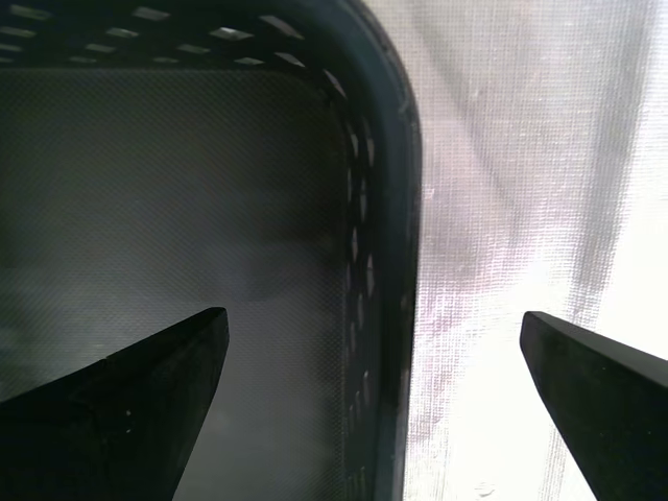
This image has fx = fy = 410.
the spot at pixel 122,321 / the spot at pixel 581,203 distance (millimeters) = 137
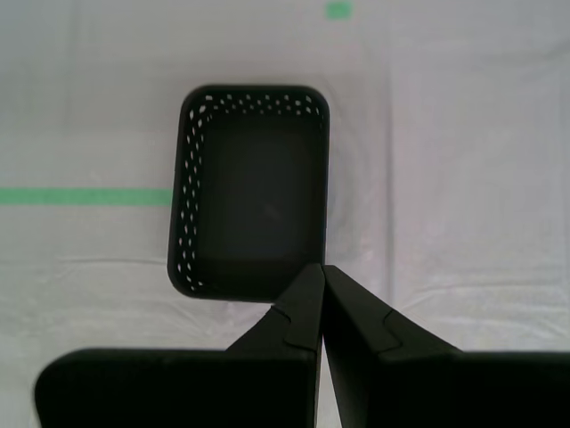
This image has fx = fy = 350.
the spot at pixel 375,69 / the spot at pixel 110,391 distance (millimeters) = 384
